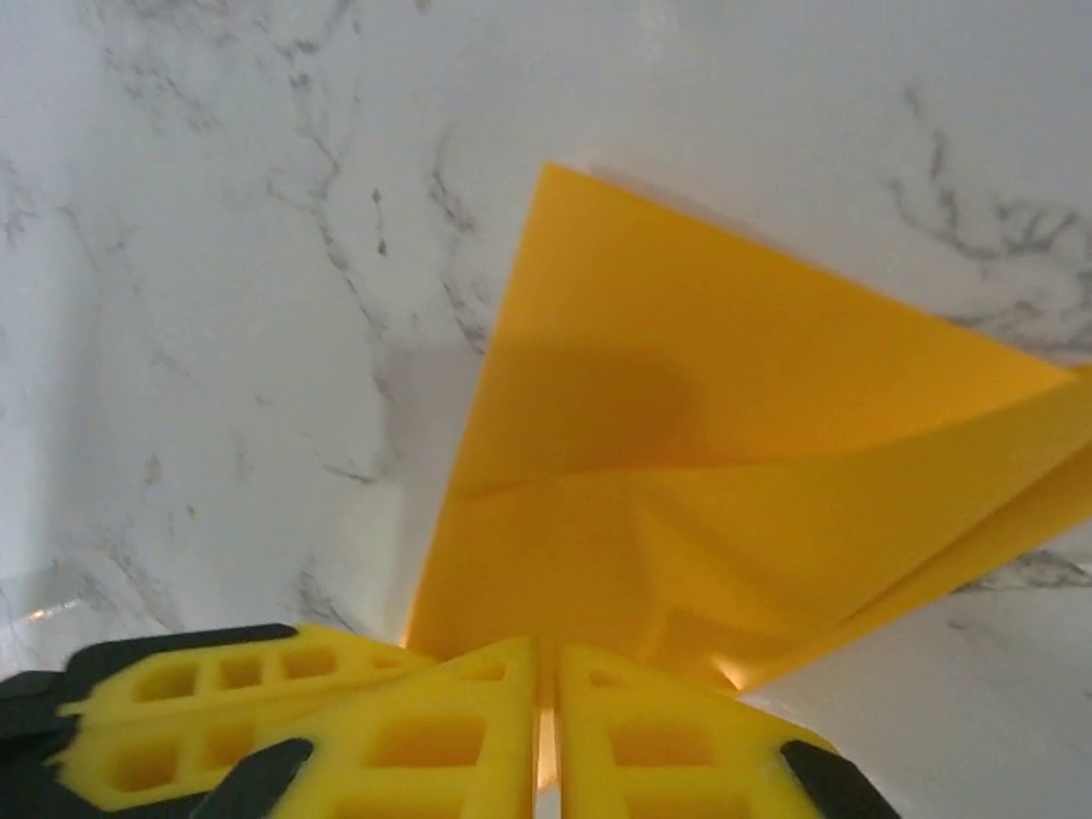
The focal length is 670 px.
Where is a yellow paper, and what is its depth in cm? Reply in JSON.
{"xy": [734, 456], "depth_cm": 9.2}
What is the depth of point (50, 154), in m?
0.23
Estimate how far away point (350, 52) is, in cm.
13.3
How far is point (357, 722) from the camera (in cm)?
6.7
